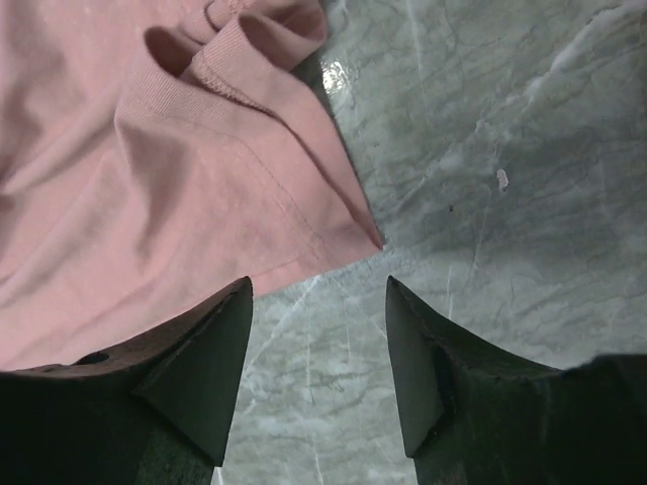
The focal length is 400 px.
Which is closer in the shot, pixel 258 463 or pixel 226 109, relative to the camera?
pixel 226 109

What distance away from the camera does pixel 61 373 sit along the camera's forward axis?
63 mm

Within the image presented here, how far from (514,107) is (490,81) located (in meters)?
0.012

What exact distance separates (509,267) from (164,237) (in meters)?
0.164

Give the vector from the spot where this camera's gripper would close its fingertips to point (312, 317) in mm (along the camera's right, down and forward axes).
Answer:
(-4, 20, 47)

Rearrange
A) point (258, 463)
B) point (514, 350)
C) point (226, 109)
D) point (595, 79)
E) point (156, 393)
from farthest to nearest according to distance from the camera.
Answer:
point (258, 463) → point (514, 350) → point (226, 109) → point (595, 79) → point (156, 393)

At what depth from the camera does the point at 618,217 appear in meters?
0.140

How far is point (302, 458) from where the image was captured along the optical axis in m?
0.243

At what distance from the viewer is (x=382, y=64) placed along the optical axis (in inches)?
5.58

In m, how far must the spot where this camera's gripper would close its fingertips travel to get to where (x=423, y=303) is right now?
0.045

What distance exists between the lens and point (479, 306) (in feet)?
0.554

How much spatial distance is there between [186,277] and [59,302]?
10.6cm

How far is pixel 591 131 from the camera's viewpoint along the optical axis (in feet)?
0.432

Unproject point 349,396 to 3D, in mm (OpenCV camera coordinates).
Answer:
(9, 83, 211)

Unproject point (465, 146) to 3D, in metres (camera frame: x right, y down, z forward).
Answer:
(0.049, -0.035, 0.145)

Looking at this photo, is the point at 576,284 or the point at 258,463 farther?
the point at 258,463

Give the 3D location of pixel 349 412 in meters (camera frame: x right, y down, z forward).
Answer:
(0.010, 0.094, 0.216)

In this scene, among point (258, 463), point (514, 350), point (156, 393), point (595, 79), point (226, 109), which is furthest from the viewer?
point (258, 463)

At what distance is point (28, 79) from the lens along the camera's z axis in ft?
0.595

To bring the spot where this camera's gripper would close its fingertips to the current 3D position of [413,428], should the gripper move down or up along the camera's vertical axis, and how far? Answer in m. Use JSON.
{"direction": "down", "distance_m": 0.029}

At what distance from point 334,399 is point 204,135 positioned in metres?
0.149

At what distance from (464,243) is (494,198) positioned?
2.1 centimetres

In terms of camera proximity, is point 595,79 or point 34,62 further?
point 34,62

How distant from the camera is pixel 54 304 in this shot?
0.251 meters

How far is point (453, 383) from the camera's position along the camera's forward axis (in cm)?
6.7

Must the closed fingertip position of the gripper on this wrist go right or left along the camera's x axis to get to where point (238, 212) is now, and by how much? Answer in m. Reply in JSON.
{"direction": "left", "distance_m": 0.038}

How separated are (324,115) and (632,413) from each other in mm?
139
